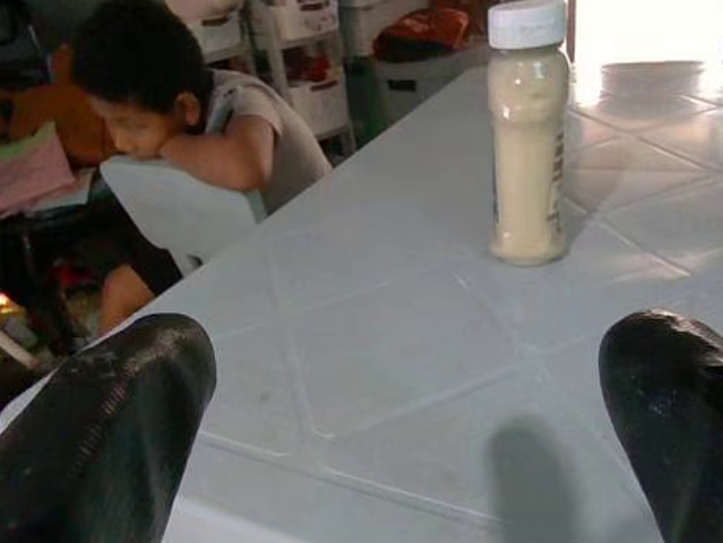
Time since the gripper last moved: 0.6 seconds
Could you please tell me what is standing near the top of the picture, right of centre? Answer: A bottle with a white cap
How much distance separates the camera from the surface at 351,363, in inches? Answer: Looking through the camera, the surface at 351,363 is about 12.2 inches away.
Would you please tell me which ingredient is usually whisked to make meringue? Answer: Egg whites
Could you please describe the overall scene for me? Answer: A pale table fills much of the view, with a capped bottle of cream-coloured contents on it and two black gripper fingers in the foreground. Behind it on the left, a child rests their head on their arms over the back of a light chair. Storage bins and papers are visible in the cluttered background.
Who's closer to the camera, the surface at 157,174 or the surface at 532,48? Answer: Of the surface at 157,174 and the surface at 532,48, the camera is closer to the surface at 532,48.
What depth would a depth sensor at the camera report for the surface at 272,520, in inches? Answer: Seen from the camera, the surface at 272,520 lies at a depth of 9.0 inches.
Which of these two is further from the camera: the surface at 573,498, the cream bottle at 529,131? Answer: Of the surface at 573,498 and the cream bottle at 529,131, the more remote from the camera is the cream bottle at 529,131.
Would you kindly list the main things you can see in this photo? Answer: Bottle, table, child, chair, storage bins, papers, black gripper fingers
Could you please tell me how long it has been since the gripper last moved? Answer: It has been 0.6 seconds since the gripper last moved.
